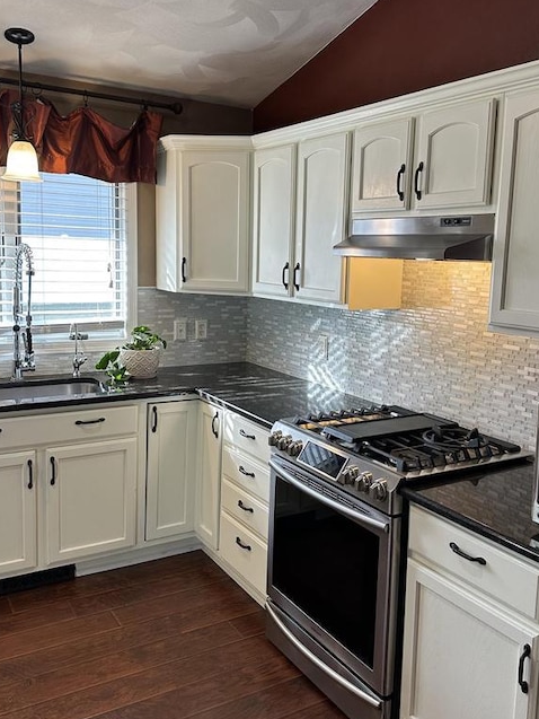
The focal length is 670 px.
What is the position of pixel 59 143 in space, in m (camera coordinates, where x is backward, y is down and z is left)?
(-3.45, -1.10, 1.07)

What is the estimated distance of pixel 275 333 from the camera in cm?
394

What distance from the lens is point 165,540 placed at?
139 inches

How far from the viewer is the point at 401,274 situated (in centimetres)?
295

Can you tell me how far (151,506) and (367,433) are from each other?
145 cm

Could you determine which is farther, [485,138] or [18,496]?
[18,496]

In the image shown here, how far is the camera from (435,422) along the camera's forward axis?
2.69 metres

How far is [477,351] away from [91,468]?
1.87 m

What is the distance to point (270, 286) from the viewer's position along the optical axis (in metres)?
3.37

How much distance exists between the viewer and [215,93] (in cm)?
378

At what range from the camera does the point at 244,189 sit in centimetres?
349

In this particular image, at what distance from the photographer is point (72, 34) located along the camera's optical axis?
121 inches

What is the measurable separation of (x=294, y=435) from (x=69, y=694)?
1.24 metres

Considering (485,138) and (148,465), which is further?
(148,465)

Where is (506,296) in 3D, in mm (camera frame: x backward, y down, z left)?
(-2093, -200, -752)

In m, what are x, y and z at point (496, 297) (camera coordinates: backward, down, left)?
(-2.12, -0.20, -0.73)

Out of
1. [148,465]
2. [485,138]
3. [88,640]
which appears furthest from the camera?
[148,465]

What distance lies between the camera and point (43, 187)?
354 cm

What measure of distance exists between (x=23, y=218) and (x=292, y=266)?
4.75ft

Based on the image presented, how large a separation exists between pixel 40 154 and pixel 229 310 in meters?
1.38

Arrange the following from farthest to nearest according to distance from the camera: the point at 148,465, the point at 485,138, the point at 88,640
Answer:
the point at 148,465 > the point at 88,640 > the point at 485,138

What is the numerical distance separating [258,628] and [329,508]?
2.89 ft

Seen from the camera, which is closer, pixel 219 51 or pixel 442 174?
pixel 442 174
